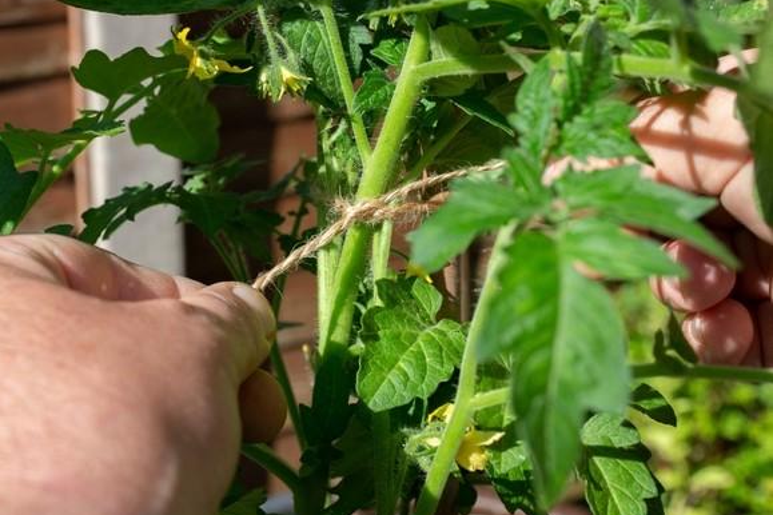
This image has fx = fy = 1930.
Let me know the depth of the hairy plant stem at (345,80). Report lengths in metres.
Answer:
It's 0.608 m away.
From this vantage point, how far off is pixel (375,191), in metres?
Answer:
Close to 0.598 m.
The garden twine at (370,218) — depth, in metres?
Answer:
It's 0.592 m away.
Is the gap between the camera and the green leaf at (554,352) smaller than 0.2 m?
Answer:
no
